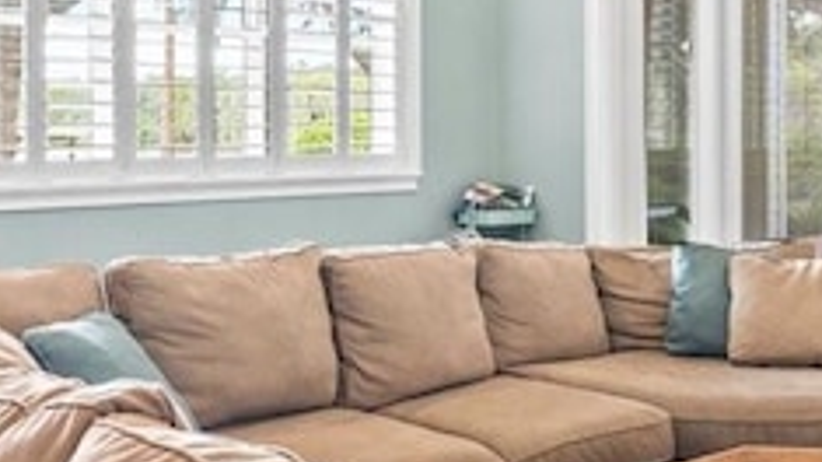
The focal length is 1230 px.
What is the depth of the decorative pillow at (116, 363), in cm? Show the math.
Opposite edges: (20, 337), (188, 403)
Actual size ≈ 36.5 cm
Size in pixels = √((188 - 20)² + (403 - 337)²) = 180 px
Distance = focal length × actual size / size in pixels = 1230 × 36.5 / 180 = 249.4 cm
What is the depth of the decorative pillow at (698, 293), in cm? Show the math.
Opposite edges: (703, 243), (695, 357)
Actual size ≈ 35.0 cm
Size in pixels = √((703 - 695)² + (357 - 243)²) = 114 px
Distance = focal length × actual size / size in pixels = 1230 × 35.0 / 114 = 377.6 cm
